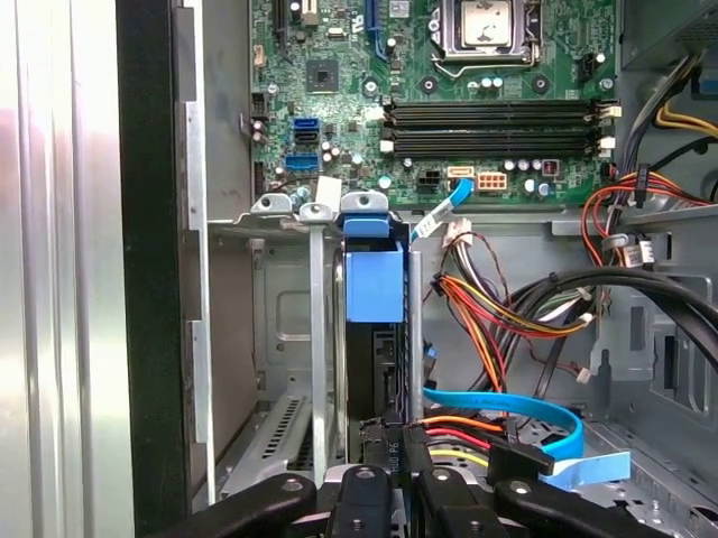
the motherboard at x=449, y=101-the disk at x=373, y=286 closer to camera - The disk.
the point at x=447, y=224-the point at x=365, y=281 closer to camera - The point at x=365, y=281.
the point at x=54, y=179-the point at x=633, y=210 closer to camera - The point at x=633, y=210.
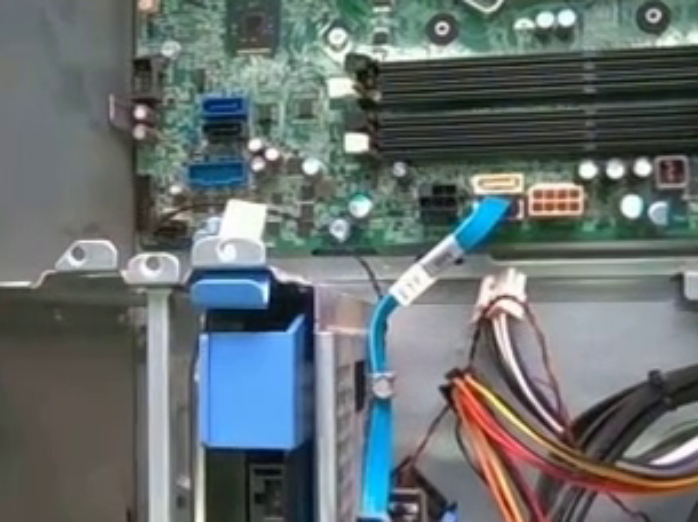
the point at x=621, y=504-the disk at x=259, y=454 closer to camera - The disk at x=259, y=454.
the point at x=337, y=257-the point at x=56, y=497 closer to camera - The point at x=56, y=497.
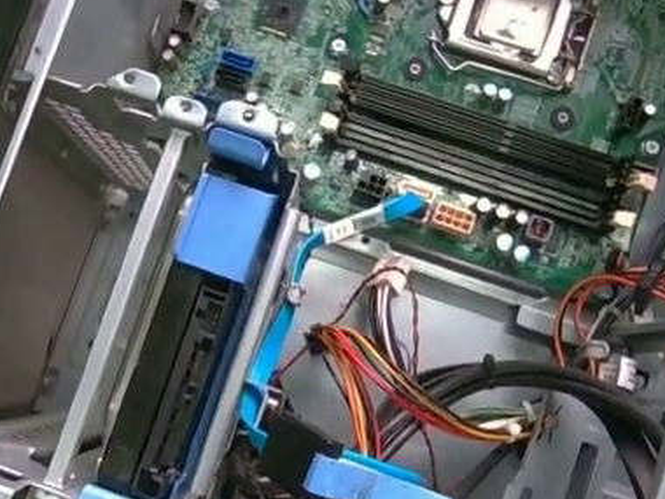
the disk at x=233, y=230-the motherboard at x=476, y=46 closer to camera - The disk.
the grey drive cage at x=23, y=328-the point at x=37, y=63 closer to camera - The point at x=37, y=63.
